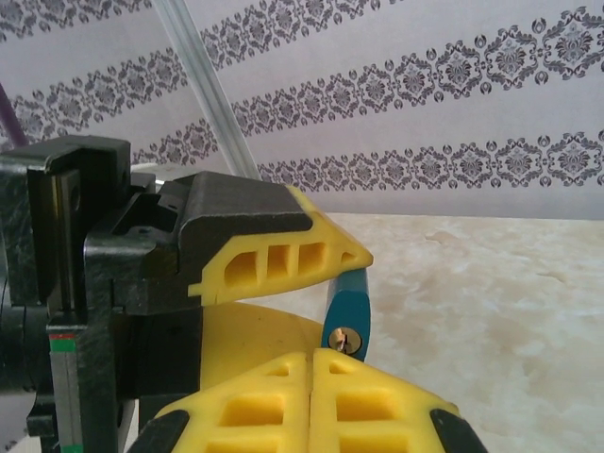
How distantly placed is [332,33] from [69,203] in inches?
21.46

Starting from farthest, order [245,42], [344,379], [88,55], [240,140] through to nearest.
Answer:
[240,140] → [245,42] → [88,55] → [344,379]

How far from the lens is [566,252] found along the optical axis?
421 mm

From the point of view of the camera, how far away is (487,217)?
0.529 meters

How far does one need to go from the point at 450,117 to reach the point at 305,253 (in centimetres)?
47.0

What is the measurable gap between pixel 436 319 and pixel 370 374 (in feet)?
1.189

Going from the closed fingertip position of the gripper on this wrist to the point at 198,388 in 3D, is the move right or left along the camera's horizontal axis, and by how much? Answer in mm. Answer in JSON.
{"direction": "left", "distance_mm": 31}

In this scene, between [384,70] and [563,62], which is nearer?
[563,62]

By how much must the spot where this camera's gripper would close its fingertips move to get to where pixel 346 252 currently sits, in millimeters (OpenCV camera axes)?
(14, -28, 31)

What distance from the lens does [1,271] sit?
9.0 cm

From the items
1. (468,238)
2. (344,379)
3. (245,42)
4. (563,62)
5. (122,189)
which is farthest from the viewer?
(245,42)

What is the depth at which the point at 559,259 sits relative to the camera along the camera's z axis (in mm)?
417

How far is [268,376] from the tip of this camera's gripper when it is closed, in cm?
1.9

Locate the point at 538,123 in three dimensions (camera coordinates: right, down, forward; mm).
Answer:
(290, -132, 451)

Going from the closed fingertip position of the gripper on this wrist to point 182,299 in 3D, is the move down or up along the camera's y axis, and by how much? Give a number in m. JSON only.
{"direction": "up", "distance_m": 0.018}

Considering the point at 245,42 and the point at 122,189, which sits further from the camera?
the point at 245,42

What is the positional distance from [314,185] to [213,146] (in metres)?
0.223

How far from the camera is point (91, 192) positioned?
0.098 m

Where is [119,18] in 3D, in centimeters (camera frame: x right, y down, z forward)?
(-30.1, -34.9, 60.4)

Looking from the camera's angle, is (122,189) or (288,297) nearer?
(122,189)

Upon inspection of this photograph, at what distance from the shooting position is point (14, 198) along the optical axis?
2.99 inches

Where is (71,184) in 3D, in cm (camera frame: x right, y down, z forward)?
(-5.3, -1.1, 8.5)

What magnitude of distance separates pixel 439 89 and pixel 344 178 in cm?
23.0

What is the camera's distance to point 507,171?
1.650 feet

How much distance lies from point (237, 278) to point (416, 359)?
320 mm

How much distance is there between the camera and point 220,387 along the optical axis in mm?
72

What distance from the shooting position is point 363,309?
0.115m
